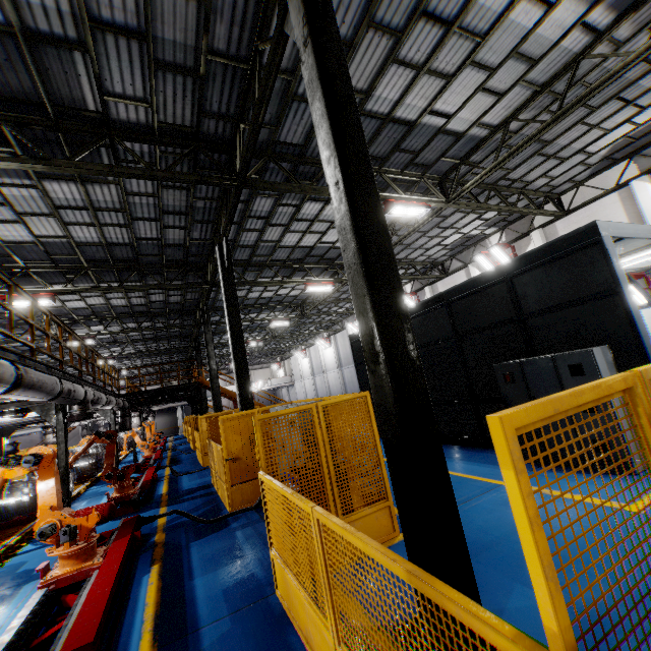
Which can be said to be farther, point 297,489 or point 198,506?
point 198,506

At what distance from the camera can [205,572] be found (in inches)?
202

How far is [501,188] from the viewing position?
1356 cm

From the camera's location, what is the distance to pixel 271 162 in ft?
31.6

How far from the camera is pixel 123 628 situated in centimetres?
413

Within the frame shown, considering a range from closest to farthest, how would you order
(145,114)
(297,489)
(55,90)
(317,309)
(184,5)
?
(297,489), (184,5), (55,90), (145,114), (317,309)

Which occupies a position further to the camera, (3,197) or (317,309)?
(317,309)

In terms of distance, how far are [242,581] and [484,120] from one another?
491 inches

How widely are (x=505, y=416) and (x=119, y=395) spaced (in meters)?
20.4

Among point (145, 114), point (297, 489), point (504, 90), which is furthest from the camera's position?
point (504, 90)

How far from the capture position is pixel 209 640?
361 centimetres

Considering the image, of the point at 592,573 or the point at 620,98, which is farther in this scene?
the point at 620,98

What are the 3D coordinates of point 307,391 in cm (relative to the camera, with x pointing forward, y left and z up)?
(4619, 253, -931)

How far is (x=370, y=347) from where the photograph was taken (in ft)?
11.2

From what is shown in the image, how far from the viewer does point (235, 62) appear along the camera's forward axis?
6.56 meters

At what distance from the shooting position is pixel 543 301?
7227 millimetres

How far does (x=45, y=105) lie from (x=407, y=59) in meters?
7.73

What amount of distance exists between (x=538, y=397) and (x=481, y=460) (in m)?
2.20

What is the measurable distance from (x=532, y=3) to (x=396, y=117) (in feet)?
10.9

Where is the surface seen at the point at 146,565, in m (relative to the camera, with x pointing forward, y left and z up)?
(5.82, 3.19, -4.28)

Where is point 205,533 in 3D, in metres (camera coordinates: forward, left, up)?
(6.76, 2.48, -4.32)

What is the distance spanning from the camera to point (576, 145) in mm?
11883

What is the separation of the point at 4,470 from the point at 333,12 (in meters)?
8.34
